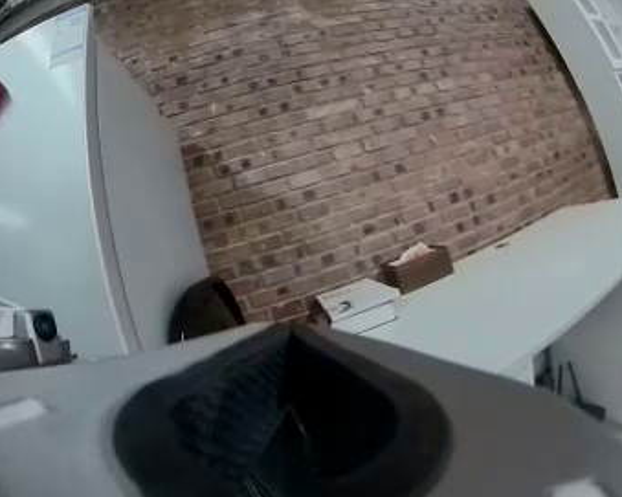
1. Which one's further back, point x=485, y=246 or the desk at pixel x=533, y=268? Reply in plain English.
For point x=485, y=246 versus the desk at pixel x=533, y=268, the deeper object is point x=485, y=246.
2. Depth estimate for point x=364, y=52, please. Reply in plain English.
The estimated depth of point x=364, y=52 from the camera is 97.5 centimetres.
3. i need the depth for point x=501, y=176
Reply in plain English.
In camera coordinates, point x=501, y=176 has a depth of 106.1 centimetres.
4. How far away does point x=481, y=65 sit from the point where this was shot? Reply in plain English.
Point x=481, y=65 is at a depth of 104.5 centimetres.
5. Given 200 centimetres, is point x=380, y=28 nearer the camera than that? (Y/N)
Y
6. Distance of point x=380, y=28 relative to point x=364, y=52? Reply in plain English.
Point x=380, y=28 lies at a distance from point x=364, y=52 of about 18.0 centimetres.
